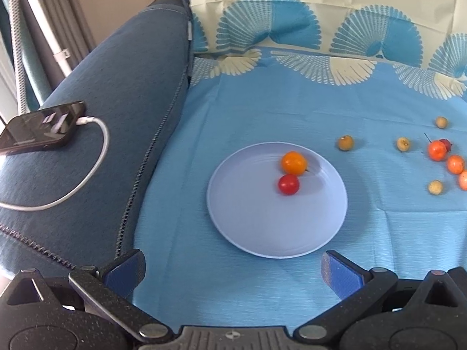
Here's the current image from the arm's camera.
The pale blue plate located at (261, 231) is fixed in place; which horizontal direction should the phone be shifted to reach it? Right
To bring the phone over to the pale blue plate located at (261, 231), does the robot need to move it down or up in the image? Down
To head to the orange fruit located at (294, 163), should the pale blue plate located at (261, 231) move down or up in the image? Up
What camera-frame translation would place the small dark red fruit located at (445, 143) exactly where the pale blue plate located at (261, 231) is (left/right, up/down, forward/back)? 36.4 cm left, then 14.1 cm down, then 4.1 cm back
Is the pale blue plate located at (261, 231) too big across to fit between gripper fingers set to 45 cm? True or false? False
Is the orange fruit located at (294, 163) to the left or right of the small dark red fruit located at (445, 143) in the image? Left
